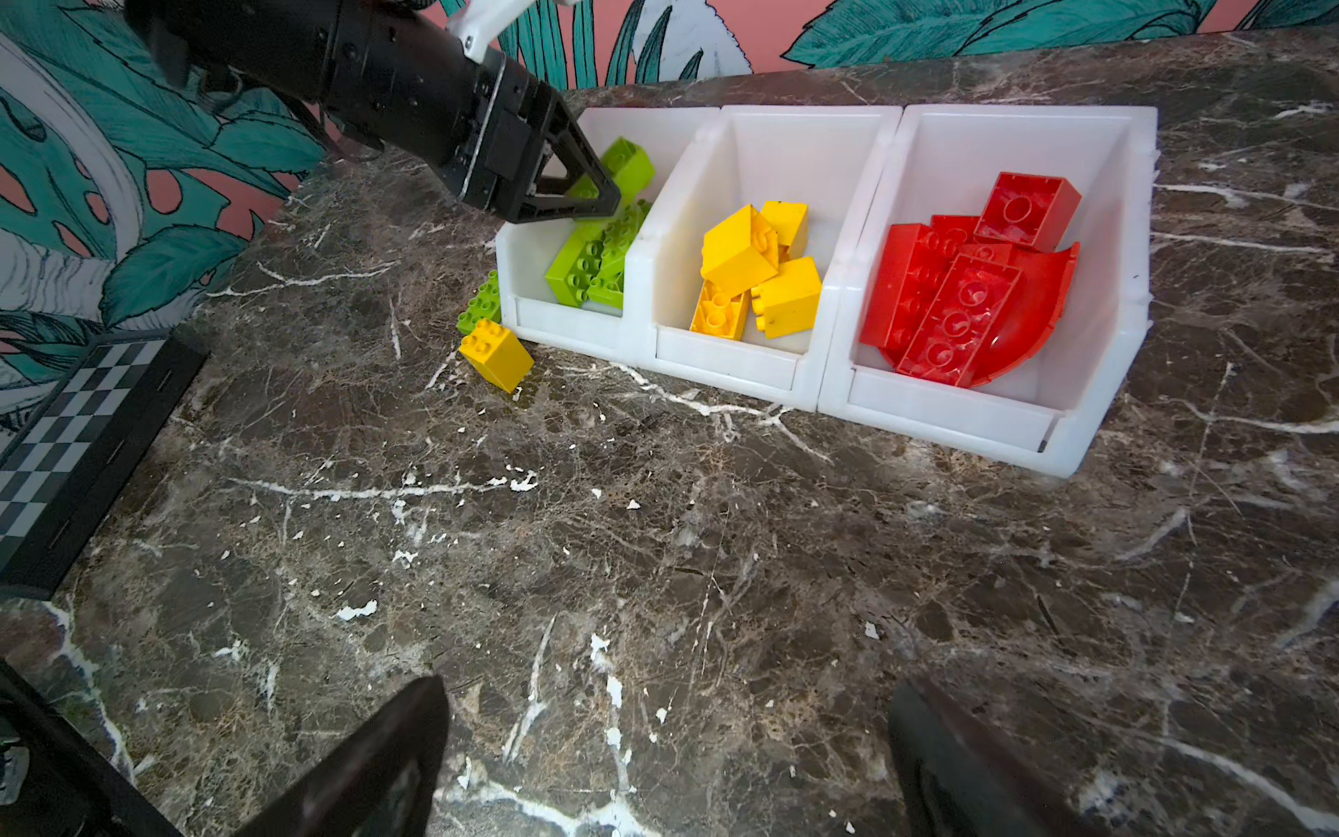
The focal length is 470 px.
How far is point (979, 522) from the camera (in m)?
0.246
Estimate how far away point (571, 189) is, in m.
0.314
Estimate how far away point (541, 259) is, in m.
0.367
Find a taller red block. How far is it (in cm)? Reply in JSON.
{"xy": [1029, 207], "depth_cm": 24.9}
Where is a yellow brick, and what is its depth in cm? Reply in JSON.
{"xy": [495, 353], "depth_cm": 34.2}
